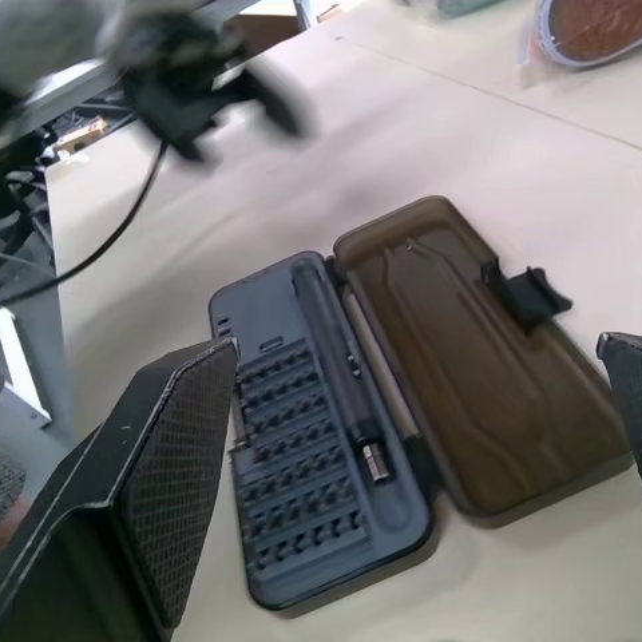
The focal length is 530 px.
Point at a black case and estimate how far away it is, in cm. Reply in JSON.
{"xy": [514, 428], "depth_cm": 22.1}
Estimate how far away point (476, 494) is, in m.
0.210
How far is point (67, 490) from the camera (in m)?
0.058
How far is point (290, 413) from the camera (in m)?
0.258
